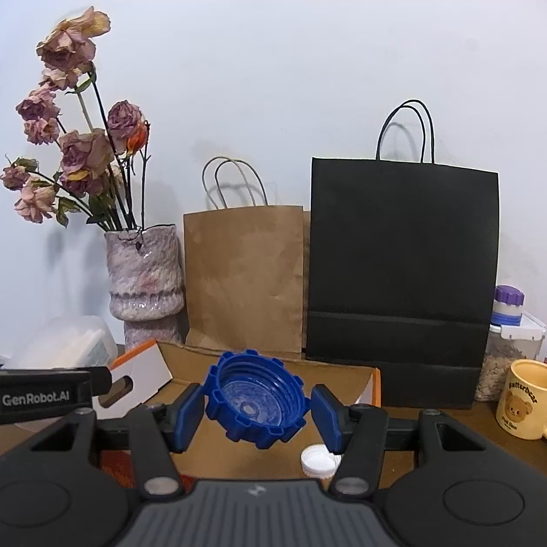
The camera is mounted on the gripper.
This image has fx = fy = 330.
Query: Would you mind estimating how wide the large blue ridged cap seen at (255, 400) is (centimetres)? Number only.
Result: 4.7
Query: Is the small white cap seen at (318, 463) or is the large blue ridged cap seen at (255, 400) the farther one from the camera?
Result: small white cap
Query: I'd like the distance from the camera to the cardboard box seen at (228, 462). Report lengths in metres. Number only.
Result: 0.331
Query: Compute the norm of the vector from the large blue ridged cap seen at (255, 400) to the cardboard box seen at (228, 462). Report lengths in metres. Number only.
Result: 0.223
